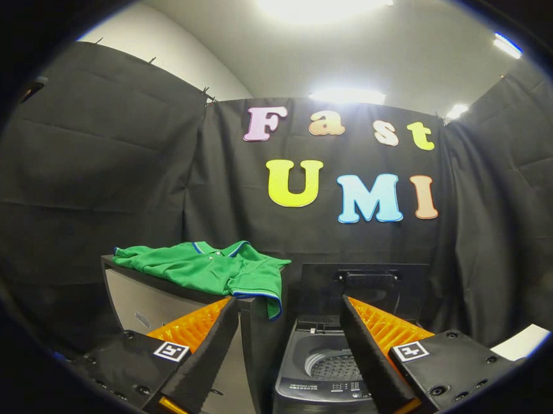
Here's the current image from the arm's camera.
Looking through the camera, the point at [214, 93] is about 1555 mm away.
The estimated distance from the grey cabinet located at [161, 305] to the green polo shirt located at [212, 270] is 126 mm.
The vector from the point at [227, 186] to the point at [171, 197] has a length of 335 mm.
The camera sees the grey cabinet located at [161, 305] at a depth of 286 mm.
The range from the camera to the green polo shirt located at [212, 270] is 339 mm.
